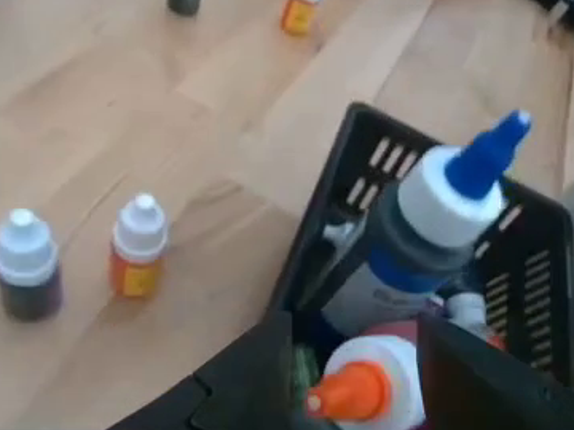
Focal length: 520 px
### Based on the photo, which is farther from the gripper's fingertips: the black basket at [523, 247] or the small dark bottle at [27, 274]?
the black basket

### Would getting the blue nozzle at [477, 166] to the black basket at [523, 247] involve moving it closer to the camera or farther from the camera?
farther

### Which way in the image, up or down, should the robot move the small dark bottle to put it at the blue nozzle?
up

